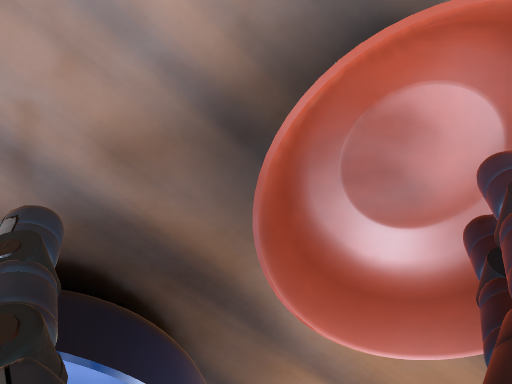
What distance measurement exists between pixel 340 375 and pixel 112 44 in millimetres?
176

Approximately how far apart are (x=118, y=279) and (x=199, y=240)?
40 millimetres

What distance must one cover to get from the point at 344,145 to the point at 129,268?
3.89 inches

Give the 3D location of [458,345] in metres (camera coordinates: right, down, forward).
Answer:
(0.066, 0.050, 0.139)

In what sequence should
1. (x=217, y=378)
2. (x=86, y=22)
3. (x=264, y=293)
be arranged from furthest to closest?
(x=217, y=378)
(x=264, y=293)
(x=86, y=22)

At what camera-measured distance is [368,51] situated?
0.089 meters

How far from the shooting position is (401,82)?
12.6cm

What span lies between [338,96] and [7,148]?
11.2 centimetres

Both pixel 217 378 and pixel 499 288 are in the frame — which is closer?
pixel 499 288

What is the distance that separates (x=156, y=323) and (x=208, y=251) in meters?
0.048

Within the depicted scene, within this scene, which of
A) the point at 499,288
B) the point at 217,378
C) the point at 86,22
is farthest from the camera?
the point at 217,378

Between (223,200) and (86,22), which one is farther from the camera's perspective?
(223,200)

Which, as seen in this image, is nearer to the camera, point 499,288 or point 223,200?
point 499,288

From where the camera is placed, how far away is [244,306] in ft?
0.605

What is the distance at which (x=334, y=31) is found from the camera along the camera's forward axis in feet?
0.415

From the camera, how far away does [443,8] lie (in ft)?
0.277

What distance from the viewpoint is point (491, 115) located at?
0.132 m

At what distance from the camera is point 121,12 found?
0.408 feet

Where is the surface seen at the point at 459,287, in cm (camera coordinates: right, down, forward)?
(7.1, 3.3, 15.0)

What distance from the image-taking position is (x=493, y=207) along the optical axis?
9.9 cm

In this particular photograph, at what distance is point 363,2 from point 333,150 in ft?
0.144

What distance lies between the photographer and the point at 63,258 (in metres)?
0.171

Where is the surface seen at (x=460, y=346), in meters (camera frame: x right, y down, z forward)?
(0.066, 0.050, 0.138)
